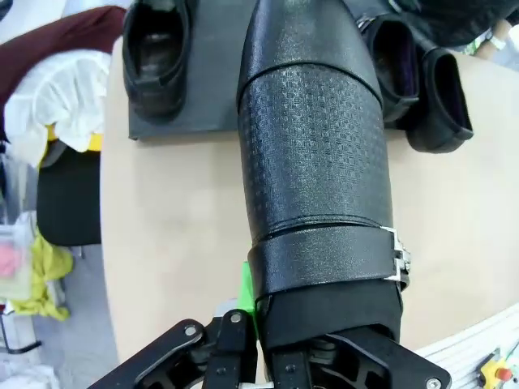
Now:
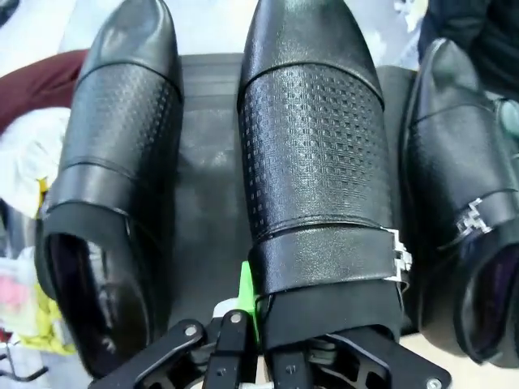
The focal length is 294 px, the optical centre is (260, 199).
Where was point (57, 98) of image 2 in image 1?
[80, 41]
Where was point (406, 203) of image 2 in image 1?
hidden
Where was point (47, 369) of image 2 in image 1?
[40, 343]
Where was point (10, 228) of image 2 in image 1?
[8, 196]
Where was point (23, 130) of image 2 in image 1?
[43, 74]
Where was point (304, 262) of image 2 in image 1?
moved
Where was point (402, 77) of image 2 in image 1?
out of view
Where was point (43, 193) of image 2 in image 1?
[50, 142]
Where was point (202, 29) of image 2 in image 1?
hidden
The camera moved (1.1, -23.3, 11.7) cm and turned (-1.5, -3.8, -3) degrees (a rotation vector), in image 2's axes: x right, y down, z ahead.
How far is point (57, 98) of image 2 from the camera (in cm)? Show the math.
Same point in image 1: (80, 41)
Lens distortion: too large to triangulate
Estimated depth ≈ 46.3 cm
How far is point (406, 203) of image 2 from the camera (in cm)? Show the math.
Same point in image 1: hidden, so can't triangulate
Estimated depth ≈ 23.3 cm
